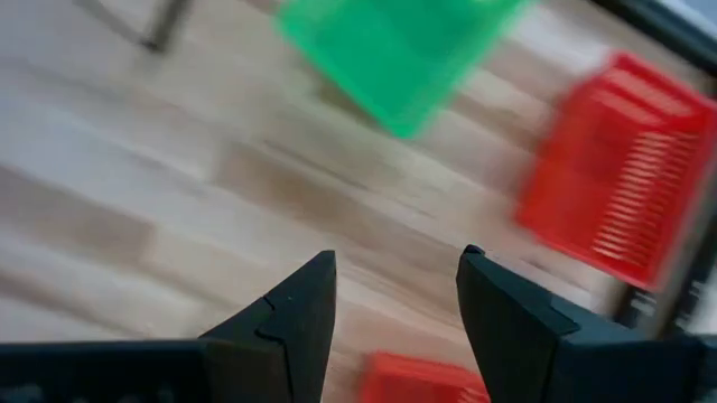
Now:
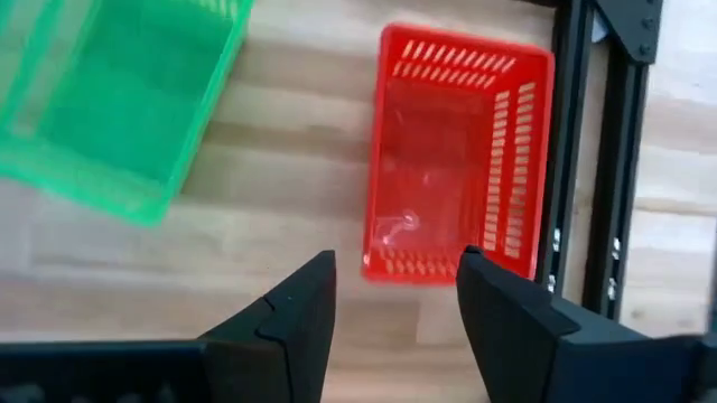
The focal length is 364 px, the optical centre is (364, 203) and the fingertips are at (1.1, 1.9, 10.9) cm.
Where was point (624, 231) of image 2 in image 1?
[708, 276]
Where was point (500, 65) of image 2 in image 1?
[675, 110]
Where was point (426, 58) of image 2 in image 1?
[619, 85]
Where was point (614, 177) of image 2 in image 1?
out of view
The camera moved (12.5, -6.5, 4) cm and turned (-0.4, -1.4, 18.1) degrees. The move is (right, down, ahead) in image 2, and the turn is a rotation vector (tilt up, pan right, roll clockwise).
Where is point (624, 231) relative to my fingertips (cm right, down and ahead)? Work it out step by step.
Same point in image 1: (708, 276)
Lens distortion: small
Without the rotation = (708, 276) rotated by (0.4, 1.4, -18.1) degrees = (731, 161)
Parallax in x = 731 - 624 = 107 px
Pixels from centre = 731 - 364 = 367 px
Depth = (focal length * move right - pixels from centre * move ahead) / parallax = (364 * 12.5 - 367 * 4) / 107 = (4550 - 1468) / 107 = 3082 / 107 = 28.8 cm
Right of the camera: about 20.8 cm
Down from the camera: about 2.3 cm
From the fingertips = (right, down, depth) - fingertips = (20.8, 2.3, 28.8) - (1.1, 1.9, 10.9) = (19.7, 0.4, 17.9) cm
Is that point where the fingertips would close? no
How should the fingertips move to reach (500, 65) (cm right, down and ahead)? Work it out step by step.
Same point in image 1: (675, 110)
Lens distortion: small
Without the rotation = (675, 110) rotated by (0.4, 1.4, -18.1) degrees = (645, 10)
Parallax in x = 645 - 500 = 145 px
Pixels from centre = 645 - 364 = 281 px
Depth = (focal length * move right - pixels from centre * move ahead) / parallax = (364 * 12.5 - 281 * 4) / 145 = (4550 - 1124) / 145 = 3426 / 145 = 23.6 cm
Right of the camera = (x - centre x) * depth / focal length = (500 - 364) * 23.6 / 364 = 8.8 cm
Down from the camera = (y - centre y) * depth / focal length = (65 - 203) * 23.6 / 364 = -8.9 cm
From the fingertips = (right, down, depth) - fingertips = (8.8, -8.9, 23.6) - (1.1, 1.9, 10.9) = (7.7, -10.8, 12.7) cm
Is that point where the fingertips would close? no
